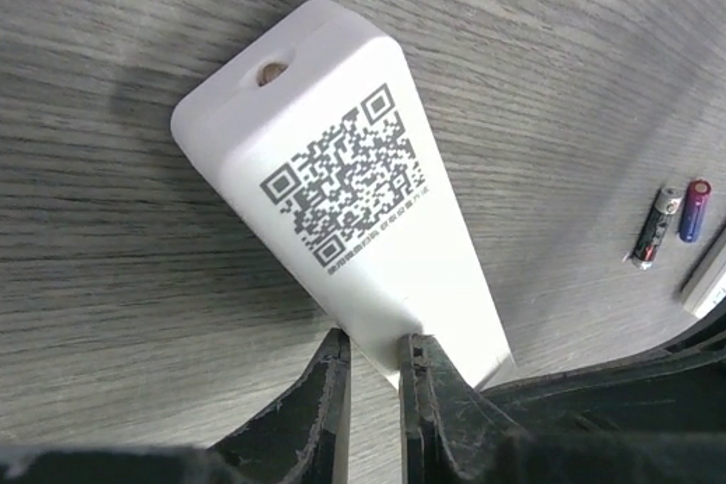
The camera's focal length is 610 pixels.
left or right of the jaws: the purple battery

right

What distance along the pointing axis separates the jaws from the purple battery, in metres? A rough figure will do. Digits only.

0.14

